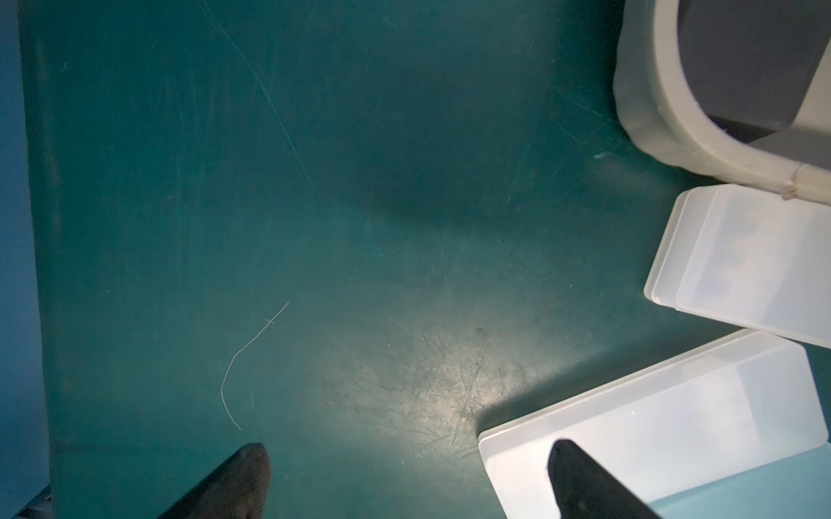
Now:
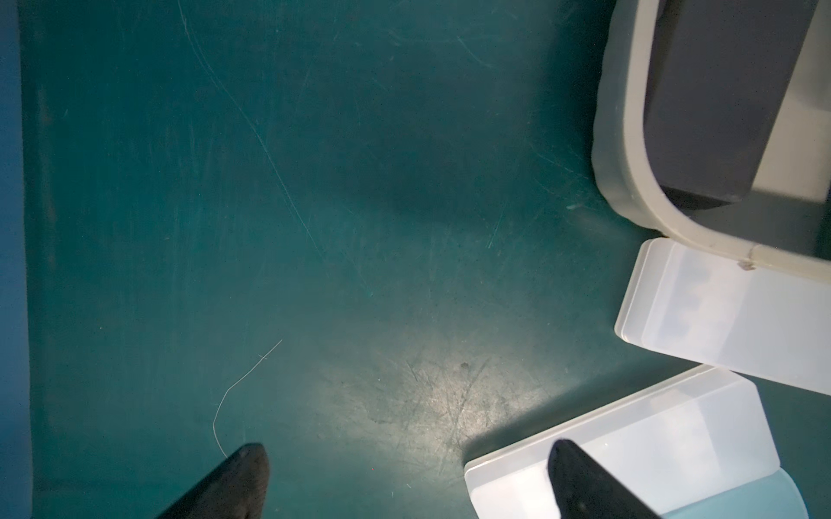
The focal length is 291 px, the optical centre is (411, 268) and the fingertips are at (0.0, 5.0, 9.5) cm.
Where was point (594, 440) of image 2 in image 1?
[619, 408]
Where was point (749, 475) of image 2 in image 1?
[792, 448]
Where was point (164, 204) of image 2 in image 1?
[166, 161]
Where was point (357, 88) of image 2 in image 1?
[365, 27]
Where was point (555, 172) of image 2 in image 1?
[582, 117]
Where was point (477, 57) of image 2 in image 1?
out of view
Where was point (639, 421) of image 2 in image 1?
[670, 389]
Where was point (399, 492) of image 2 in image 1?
[410, 462]
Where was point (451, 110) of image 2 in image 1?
[467, 49]
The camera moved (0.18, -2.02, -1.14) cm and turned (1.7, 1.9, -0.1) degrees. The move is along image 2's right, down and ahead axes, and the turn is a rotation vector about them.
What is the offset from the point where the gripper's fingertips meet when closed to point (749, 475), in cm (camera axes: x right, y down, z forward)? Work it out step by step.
Same point in image 1: (792, 448)
Lens distortion: small
Corrected for the turn = (792, 448) rotated by (-1.7, -1.9, 0.1) degrees = (773, 453)
Shift in x = 773 − 749 = 24 px
Pixels from centre = 773 − 411 = 362 px
Depth = (focal length × move right − pixels from centre × move ahead) / shift = (291 × 0.18 − 362 × (-1.14)) / 24 = (52.38 − (-412.68)) / 24 = 465.06 / 24 = 19.4 cm
Right of the camera ≈ 22.8 cm
Down from the camera ≈ 13.0 cm
From the fingertips = (right, down, depth) − fingertips = (22.8, 13.0, 19.4) − (0.0, 5.0, 9.5) = (22.8, 8.0, 9.9) cm
Is that point where the fingertips would close? no
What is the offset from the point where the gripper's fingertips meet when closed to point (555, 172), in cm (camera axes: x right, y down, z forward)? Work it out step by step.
Same point in image 1: (582, 117)
Lens distortion: small
Corrected for the turn = (582, 117) rotated by (-1.7, -1.9, 0.1) degrees = (567, 131)
Shift in y = 131 − 172 = -41 px
Pixels from centre = 131 − 268 = -137 px
Depth = (focal length × move down − pixels from centre × move ahead) / shift = (291 × (-2.02) − (-137) × (-1.14)) / (-41) = (-587.82 − 156.18) / (-41) = -744 / (-41) = 18.1 cm
Right of the camera ≈ 9.0 cm
Down from the camera ≈ -5.6 cm
From the fingertips = (right, down, depth) − fingertips = (9.0, -5.6, 18.1) − (0.0, 5.0, 9.5) = (9.0, -10.6, 8.6) cm
Is that point where the fingertips would close? no
